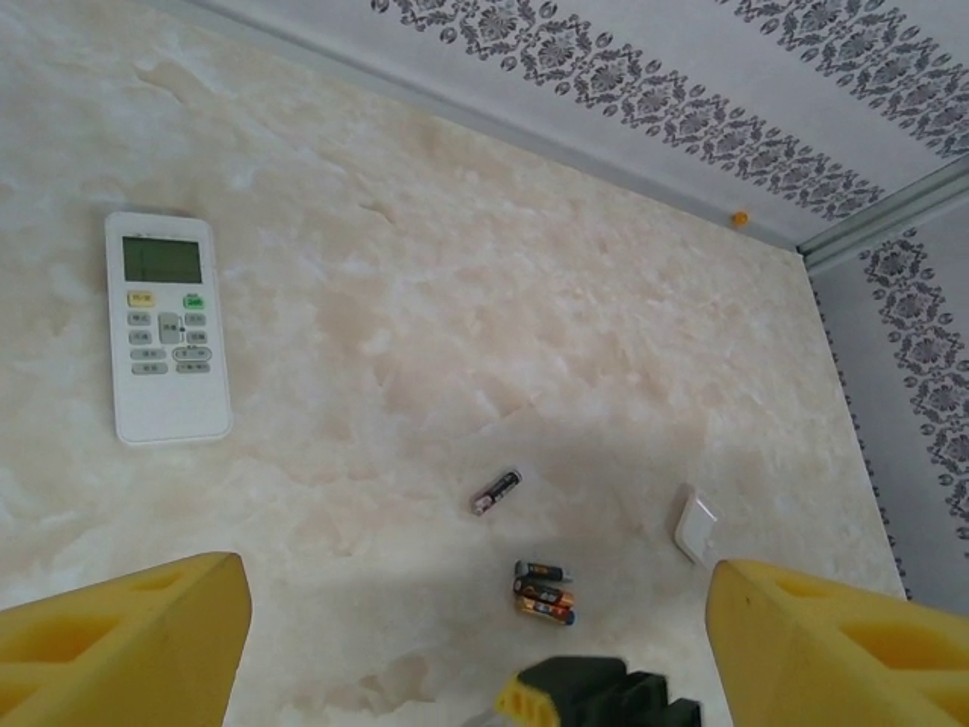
If I put my fingers on the right side of the batteries at (494, 489), from the camera's view, are they between the batteries at (494, 489) and the white remote control at (167, 326)? no
To tow the batteries at (494, 489) over to the white remote control at (167, 326), which way should the robot drag it, left or right? left
